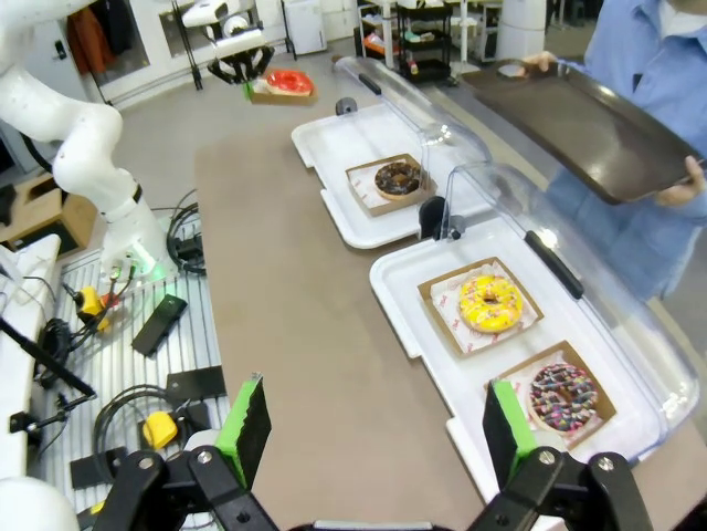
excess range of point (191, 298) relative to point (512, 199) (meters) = 0.396
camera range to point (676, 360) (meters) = 0.304
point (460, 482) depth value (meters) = 0.427
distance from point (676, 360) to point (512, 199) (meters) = 0.266
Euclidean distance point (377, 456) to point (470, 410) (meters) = 0.130
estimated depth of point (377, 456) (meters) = 0.462
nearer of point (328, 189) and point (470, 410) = point (470, 410)
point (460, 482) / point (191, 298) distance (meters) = 0.675
